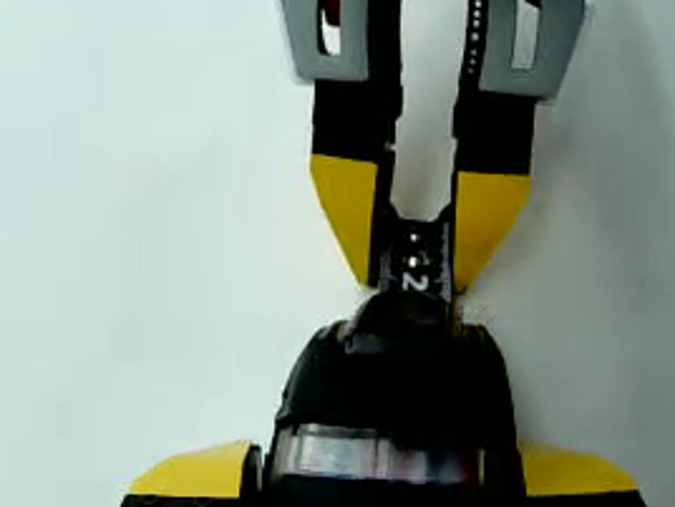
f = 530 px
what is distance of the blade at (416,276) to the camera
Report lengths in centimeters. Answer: 17.3
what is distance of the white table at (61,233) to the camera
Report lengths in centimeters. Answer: 22.2
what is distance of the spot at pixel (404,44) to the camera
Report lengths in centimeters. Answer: 22.8
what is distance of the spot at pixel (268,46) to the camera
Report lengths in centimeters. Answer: 24.4
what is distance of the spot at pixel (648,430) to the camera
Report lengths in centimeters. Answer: 14.4
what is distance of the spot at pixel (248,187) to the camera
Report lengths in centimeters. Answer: 21.1
